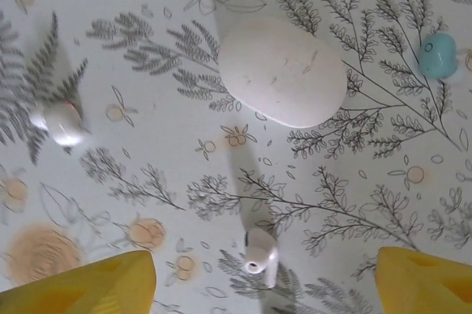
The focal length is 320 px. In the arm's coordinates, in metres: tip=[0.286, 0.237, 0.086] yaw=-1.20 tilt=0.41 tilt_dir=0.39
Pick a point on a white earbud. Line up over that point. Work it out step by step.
White earbud: pixel (262, 253)
Spot straight below the gripper: (265, 208)
Error right in the picture ≈ -0.001 m
Error up in the picture ≈ -0.018 m
Picture right, in the arm's axes = (cos(yaw), sin(yaw)) = (cos(-1.20), sin(-1.20)) = (0.362, -0.932)
Picture up, in the arm's axes = (-sin(yaw), cos(yaw)) = (0.932, 0.362)
Move = error right × picture right + error up × picture up = -0.001 × (0.362, -0.932) + (-0.018) × (0.932, 0.362) = (-0.017, -0.006) m
Goal = tip + move = (0.286, 0.237) + (-0.017, -0.006) = (0.269, 0.231) m
Distance to move = √((-0.017)² + (-0.006)²) = 0.018 m
Lined up before the move (within 0.02 m)? 0.018 < 0.02, so yes
